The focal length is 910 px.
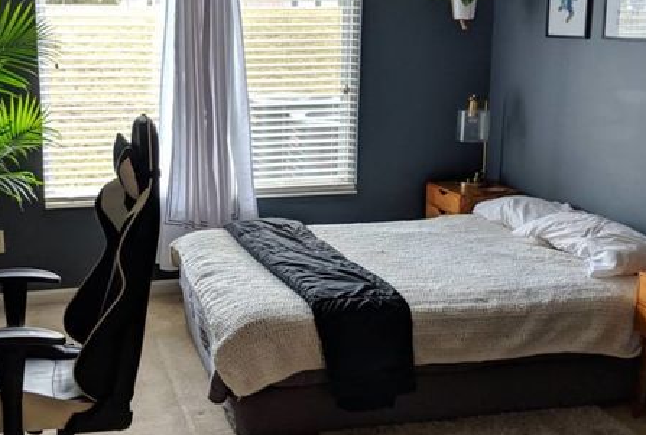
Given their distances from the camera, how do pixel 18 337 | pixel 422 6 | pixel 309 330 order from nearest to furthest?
pixel 18 337 < pixel 309 330 < pixel 422 6

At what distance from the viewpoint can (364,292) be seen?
3.44 metres

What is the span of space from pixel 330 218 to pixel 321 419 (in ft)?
7.03

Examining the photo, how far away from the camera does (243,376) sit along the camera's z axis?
10.5ft

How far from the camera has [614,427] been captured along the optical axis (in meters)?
3.58

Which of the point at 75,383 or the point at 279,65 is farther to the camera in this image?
the point at 279,65

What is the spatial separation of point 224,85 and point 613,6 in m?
1.95

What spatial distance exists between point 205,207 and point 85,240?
2.24 feet

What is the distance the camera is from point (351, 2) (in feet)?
16.9

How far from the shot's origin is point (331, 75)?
5.24m

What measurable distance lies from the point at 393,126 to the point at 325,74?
1.69ft

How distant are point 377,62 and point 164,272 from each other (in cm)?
171

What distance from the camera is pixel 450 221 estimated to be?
4.77 m

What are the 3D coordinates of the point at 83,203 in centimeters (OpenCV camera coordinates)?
(-130, -8, 485)

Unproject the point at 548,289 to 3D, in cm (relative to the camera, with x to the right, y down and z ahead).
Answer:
(88, 28, 364)

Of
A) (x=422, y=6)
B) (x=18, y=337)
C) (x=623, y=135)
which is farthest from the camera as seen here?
(x=422, y=6)

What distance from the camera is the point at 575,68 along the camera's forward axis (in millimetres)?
4767

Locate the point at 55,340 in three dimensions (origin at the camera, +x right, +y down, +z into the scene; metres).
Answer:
(-0.70, 0.32, 2.35)

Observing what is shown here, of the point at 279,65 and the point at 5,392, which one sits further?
the point at 279,65

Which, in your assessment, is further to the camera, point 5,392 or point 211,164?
point 211,164

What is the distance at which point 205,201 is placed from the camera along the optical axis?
4917 mm

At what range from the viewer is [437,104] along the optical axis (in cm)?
545

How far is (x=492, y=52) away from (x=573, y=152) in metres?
0.97
